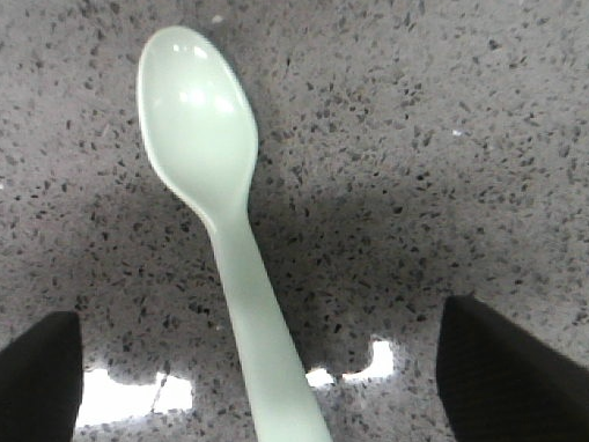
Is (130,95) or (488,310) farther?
(130,95)

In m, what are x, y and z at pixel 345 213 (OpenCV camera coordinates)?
(0.017, -0.002, 0.189)

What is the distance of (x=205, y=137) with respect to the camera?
174 millimetres

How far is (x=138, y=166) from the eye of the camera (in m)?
0.18

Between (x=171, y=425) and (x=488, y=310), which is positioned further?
(x=171, y=425)

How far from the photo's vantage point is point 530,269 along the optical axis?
7.66 inches

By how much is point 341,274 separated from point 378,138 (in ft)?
0.15

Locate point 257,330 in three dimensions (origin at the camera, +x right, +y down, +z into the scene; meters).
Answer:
(-0.011, 0.033, 0.177)

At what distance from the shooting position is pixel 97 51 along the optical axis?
0.595 ft

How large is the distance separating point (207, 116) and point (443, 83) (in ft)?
0.26

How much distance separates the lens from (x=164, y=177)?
6.94 inches

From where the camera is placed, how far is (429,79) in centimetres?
19.3

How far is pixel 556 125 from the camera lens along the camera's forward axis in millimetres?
197

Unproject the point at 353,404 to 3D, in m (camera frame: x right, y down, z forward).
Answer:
(0.019, 0.058, 0.188)

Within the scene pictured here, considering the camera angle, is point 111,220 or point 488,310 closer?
point 488,310

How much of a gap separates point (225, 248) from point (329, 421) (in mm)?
65

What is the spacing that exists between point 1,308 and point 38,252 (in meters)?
0.02

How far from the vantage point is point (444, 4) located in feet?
0.64

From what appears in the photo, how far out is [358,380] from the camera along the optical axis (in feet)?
0.62

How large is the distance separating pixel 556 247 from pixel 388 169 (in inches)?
2.37
